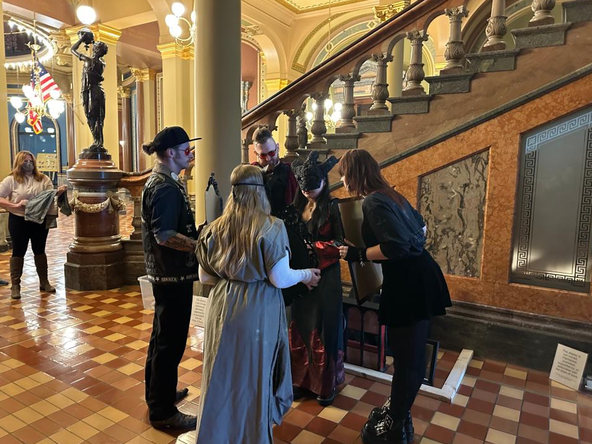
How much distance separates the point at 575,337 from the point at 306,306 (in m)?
2.08

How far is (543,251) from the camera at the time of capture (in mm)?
3353

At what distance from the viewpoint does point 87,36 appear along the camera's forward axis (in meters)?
4.98

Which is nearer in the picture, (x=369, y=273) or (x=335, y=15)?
(x=369, y=273)

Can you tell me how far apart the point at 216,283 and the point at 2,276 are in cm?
526

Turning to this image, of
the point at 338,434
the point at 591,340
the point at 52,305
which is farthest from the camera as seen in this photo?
the point at 52,305

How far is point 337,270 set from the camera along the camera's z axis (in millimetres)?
2719

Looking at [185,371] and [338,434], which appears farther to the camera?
[185,371]

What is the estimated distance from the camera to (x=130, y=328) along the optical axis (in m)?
4.09

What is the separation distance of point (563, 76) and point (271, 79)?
11.2 meters

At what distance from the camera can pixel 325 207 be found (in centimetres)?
265

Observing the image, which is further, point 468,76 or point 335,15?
point 335,15

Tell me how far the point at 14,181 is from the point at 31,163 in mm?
267

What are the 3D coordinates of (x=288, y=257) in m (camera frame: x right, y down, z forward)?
(-0.03, 0.16, 1.90)

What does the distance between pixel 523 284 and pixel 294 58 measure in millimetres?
11509

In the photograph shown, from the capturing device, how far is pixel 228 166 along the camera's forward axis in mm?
4003

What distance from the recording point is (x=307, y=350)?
110 inches

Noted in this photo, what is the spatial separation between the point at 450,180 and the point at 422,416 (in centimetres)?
190

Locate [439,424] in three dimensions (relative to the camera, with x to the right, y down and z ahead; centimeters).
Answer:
(87, 123, 260)

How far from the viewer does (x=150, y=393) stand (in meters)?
2.51

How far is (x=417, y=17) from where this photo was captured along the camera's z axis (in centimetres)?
369

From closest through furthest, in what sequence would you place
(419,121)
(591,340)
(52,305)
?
1. (591,340)
2. (419,121)
3. (52,305)

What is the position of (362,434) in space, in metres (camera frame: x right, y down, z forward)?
(0.38, 1.21, 2.45)
